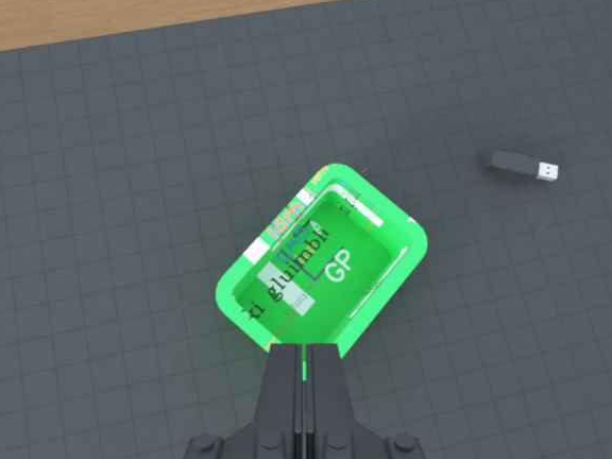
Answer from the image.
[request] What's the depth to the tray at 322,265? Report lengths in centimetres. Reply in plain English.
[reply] The tray at 322,265 is at a depth of 27.4 centimetres.
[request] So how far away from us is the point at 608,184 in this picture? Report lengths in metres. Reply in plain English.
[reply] The point at 608,184 lies at roughly 0.302 metres from the camera.
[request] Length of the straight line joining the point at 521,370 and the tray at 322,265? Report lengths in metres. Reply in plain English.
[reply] From the point at 521,370 to the tray at 322,265 it is 0.124 metres.
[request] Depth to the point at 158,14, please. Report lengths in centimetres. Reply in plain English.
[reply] From the lens, the point at 158,14 is about 124.7 centimetres away.
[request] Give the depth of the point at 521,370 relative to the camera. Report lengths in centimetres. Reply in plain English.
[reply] The camera is separated from the point at 521,370 by 27.2 centimetres.
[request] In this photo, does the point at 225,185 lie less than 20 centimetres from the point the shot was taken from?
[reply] Nope.
